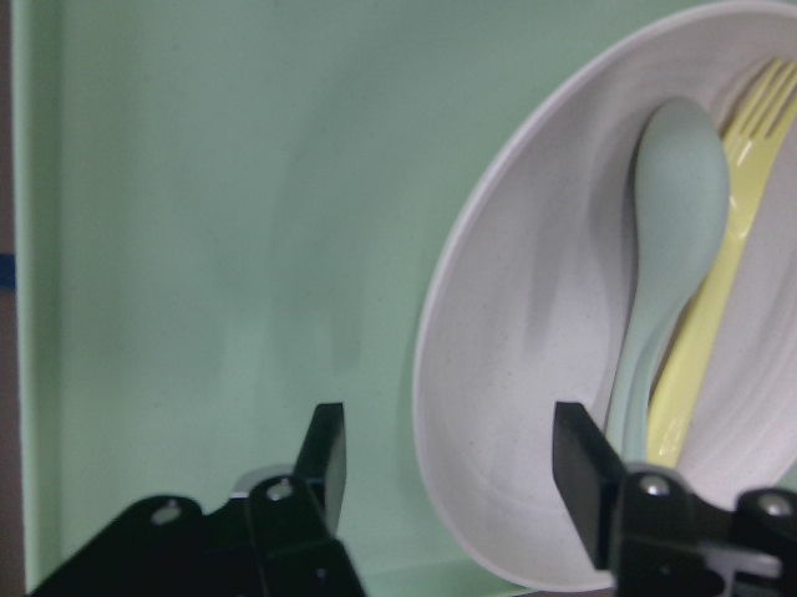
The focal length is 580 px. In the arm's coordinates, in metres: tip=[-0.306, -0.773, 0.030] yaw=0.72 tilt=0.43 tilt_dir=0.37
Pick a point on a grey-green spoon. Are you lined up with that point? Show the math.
Grey-green spoon: at (681, 164)
Spot straight below the gripper: (430, 414)
Error right in the image ≈ 0.084 m
Error up in the image ≈ 0.066 m
Image right, in the arm's axes = (cos(yaw), sin(yaw)) = (cos(0.72), sin(0.72)) = (0.752, 0.659)
Image up, in the arm's axes = (-sin(yaw), cos(yaw)) = (-0.659, 0.752)
Move = error right × image right + error up × image up = 0.084 × (0.752, 0.659) + 0.066 × (-0.659, 0.752) = (0.020, 0.105) m
Goal = tip + move = (-0.306, -0.773) + (0.020, 0.105) = (-0.286, -0.668) m
Distance to move = √(0.020² + 0.105²) = 0.107 m
Lined up (within 0.02 m)? 0.107 ≥ 0.02, so no
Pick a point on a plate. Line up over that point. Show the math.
Plate: at (524, 320)
Spot straight below the gripper: (430, 414)
Error right in the image ≈ 0.038 m
Error up in the image ≈ 0.019 m
Image right, in the arm's axes = (cos(yaw), sin(yaw)) = (cos(0.72), sin(0.72)) = (0.752, 0.659)
Image up, in the arm's axes = (-sin(yaw), cos(yaw)) = (-0.659, 0.752)
Move = error right × image right + error up × image up = 0.038 × (0.752, 0.659) + 0.019 × (-0.659, 0.752) = (0.016, 0.039) m
Goal = tip + move = (-0.306, -0.773) + (0.016, 0.039) = (-0.290, -0.734) m
Distance to move = √(0.016² + 0.039²) = 0.042 m
Lined up already (within 0.02 m)? 0.042 ≥ 0.02, so no
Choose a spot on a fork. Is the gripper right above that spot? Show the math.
Fork: at (754, 137)
Spot straight below the gripper: (430, 414)
Error right in the image ≈ 0.120 m
Error up in the image ≈ 0.072 m
Image right, in the arm's axes = (cos(yaw), sin(yaw)) = (cos(0.72), sin(0.72)) = (0.752, 0.659)
Image up, in the arm's axes = (-sin(yaw), cos(yaw)) = (-0.659, 0.752)
Move = error right × image right + error up × image up = 0.120 × (0.752, 0.659) + 0.072 × (-0.659, 0.752) = (0.043, 0.133) m
Goal = tip + move = (-0.306, -0.773) + (0.043, 0.133) = (-0.263, -0.640) m
Distance to move = √(0.043² + 0.133²) = 0.140 m
Lined up (within 0.02 m)? 0.140 ≥ 0.02, so no
